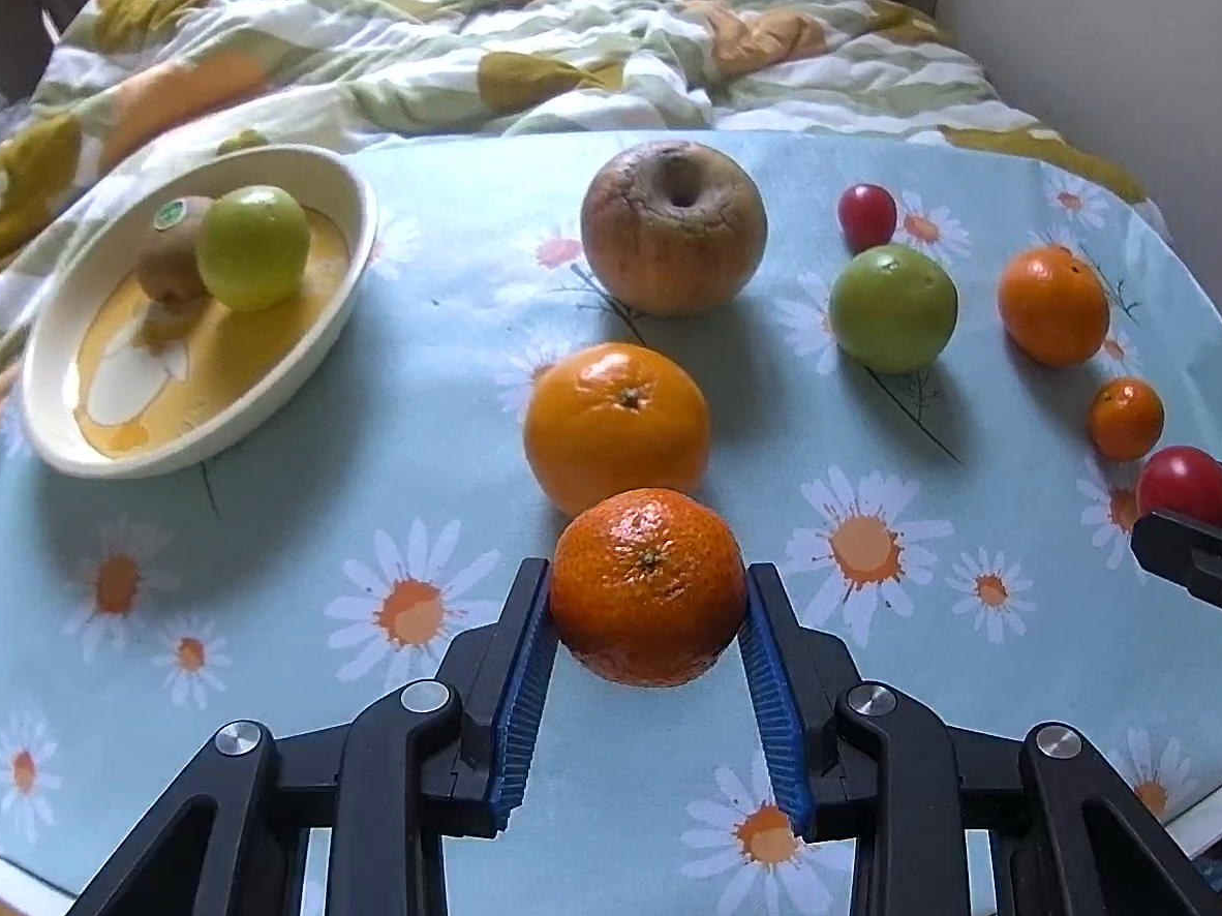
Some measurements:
I'm curious, which is larger in real life, the green fruit at (892, 308) or the wrinkled brown apple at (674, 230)?
Answer: wrinkled brown apple
For the small red tomato at (1185, 481) to end up at the wrinkled brown apple, does it shift right or left?
Answer: left
The green fruit at (892, 308) stays where it is. Does the white oval dish at (318, 178) need to be moved left or right to reach it?
Answer: right
The green fruit at (892, 308) stays put while the small red tomato at (1185, 481) is moved to it. Is that move closer to the camera or farther from the camera?
Answer: farther
